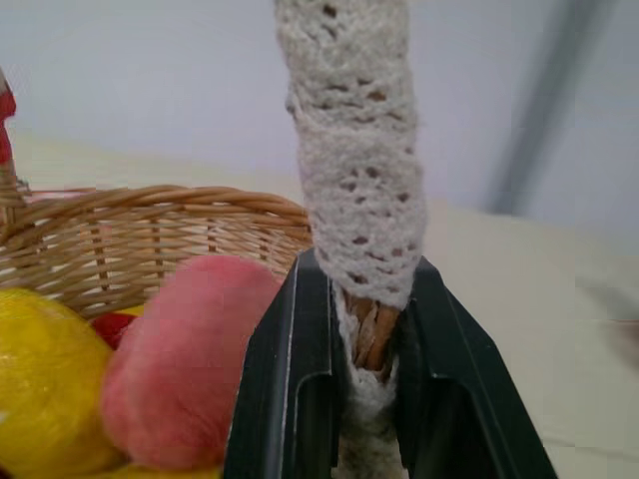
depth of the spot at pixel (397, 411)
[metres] 0.065
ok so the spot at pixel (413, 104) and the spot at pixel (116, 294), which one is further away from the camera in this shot spot at pixel (116, 294)
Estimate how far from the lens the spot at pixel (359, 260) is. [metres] 0.061
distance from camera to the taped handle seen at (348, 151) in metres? 0.059
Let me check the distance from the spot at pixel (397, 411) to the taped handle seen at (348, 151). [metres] 0.043
